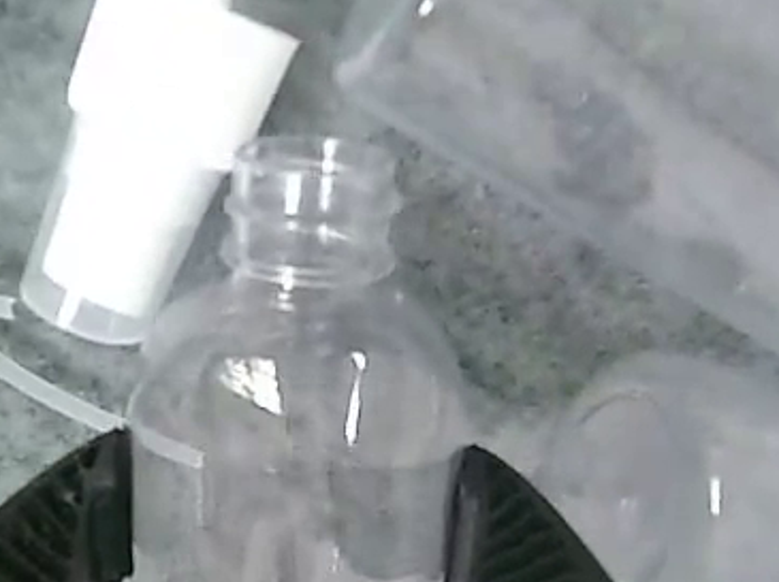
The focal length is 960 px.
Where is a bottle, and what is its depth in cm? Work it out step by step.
Pixel: (297, 412)
Endpoints: (135, 482), (449, 482)
Size in the image = 449 - 135 = 314 px
Real size ~ 4.0 cm
Depth = focal length * real size / size in the image = 960 * 4.0 / 314 = 12.2 cm
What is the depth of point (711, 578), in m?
0.150
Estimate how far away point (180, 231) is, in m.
0.118
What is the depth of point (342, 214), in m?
0.114
